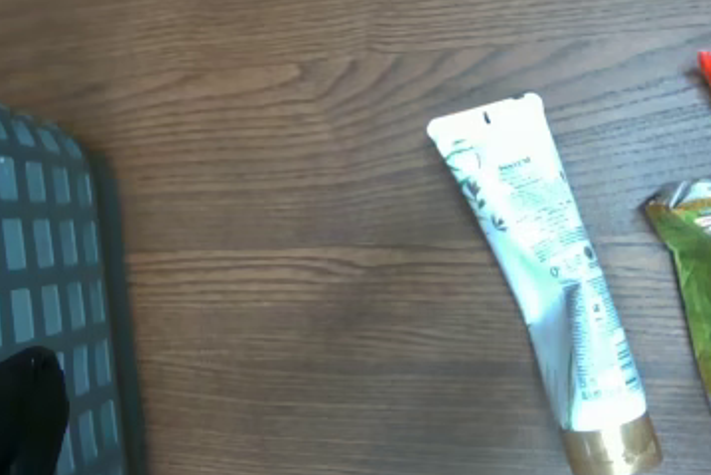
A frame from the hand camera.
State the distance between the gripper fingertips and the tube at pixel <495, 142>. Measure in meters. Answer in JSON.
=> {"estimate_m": 0.287}
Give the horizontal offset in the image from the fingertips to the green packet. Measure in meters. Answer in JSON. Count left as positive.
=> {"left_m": -0.155}
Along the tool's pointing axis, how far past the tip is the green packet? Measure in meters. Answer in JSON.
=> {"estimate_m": 0.207}
